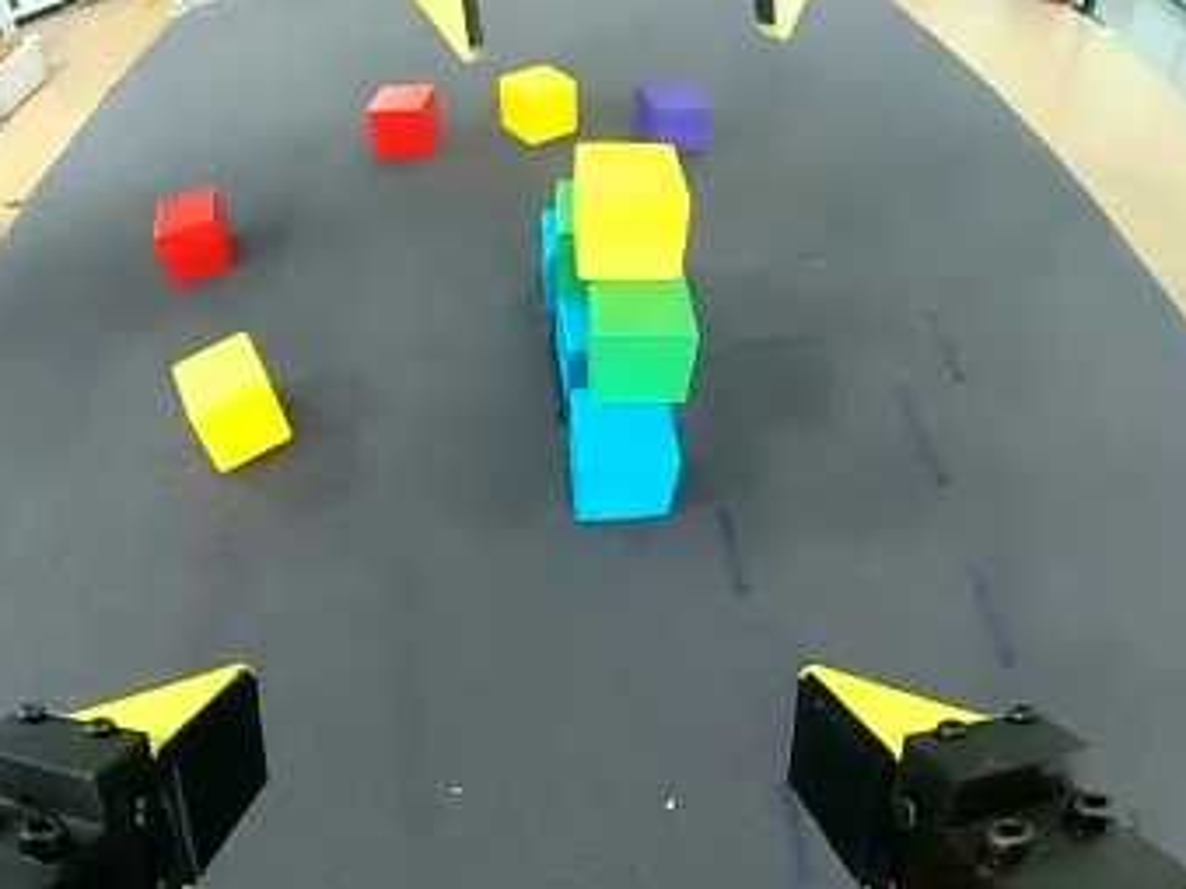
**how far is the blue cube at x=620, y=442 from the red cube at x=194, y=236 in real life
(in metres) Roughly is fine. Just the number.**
0.22

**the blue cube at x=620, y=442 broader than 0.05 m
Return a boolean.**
false

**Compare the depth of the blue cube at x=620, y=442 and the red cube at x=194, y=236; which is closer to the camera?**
blue cube

